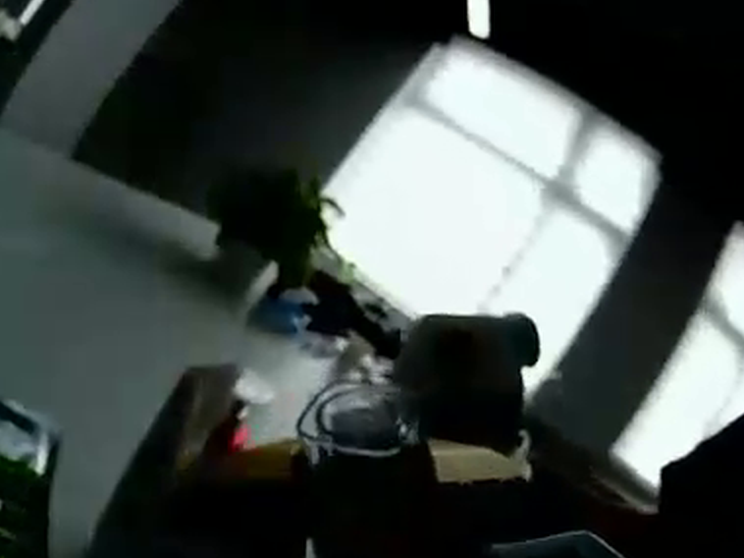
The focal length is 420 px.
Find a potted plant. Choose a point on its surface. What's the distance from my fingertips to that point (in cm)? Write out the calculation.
Where the fingertips would meet: at (338, 424), depth ≈ 12.4 cm
Potted plant: at (269, 211), depth ≈ 101.1 cm
Forward = object depth - fingertip depth = 101.1 - 12.4 = 88.7 cm
Right of the fingertips ≈ -18.6 cm
Down from the fingertips ≈ -18.0 cm
Total distance = √(forward² + right² + down²) = √(88.7² + (-18.6)² + (-18.0)²) = 92.4 cm
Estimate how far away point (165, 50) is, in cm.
276.5
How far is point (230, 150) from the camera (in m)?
2.60
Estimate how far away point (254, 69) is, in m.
2.63
